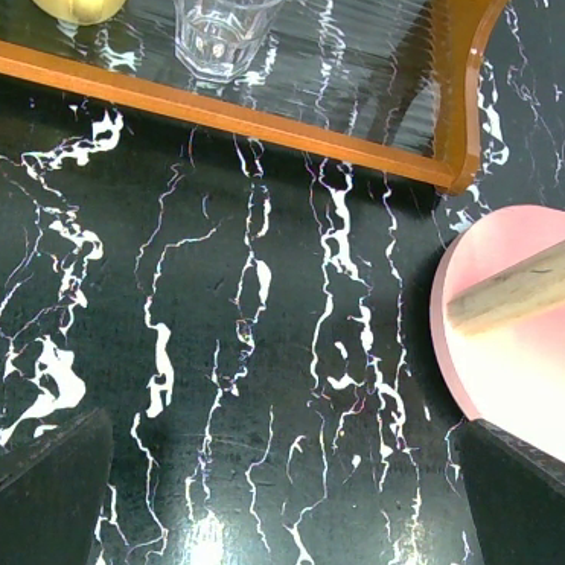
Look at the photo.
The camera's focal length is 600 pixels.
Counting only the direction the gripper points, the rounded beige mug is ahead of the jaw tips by 26.2 centimeters.
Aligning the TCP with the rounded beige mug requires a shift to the left.
